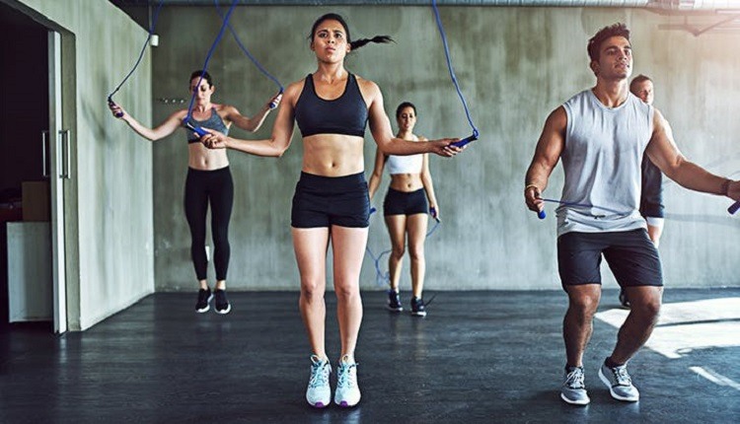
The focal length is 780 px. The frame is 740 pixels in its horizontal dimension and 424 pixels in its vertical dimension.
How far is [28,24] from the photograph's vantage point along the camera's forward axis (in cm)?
704

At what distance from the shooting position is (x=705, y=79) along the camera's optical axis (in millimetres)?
7164

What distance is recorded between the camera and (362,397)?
10.7 feet

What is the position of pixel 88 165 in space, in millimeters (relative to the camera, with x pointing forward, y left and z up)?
(5230, 1901, 316)

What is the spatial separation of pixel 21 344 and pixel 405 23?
4.31 meters

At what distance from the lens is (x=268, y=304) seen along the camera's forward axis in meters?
6.25

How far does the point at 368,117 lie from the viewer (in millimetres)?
3193

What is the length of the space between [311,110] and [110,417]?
1.42 meters

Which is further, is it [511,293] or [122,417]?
[511,293]

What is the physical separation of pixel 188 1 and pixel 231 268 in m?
2.43

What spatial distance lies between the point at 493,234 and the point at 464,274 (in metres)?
0.46

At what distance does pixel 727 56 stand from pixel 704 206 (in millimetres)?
1399

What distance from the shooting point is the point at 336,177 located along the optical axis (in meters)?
3.09

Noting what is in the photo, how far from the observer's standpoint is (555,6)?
7113mm

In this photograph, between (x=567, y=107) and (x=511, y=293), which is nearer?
(x=567, y=107)

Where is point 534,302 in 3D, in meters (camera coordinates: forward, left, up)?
(6.35, -1.35, -0.74)

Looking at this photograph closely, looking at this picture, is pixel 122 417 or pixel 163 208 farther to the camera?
pixel 163 208

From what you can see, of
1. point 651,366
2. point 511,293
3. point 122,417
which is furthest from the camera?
point 511,293

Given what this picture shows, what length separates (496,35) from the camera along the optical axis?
713 centimetres

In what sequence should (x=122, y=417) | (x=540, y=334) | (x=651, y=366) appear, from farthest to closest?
(x=540, y=334) > (x=651, y=366) > (x=122, y=417)

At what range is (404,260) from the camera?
7.10m

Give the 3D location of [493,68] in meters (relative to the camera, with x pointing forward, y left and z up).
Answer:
(7.15, -1.14, 1.32)

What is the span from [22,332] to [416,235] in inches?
106
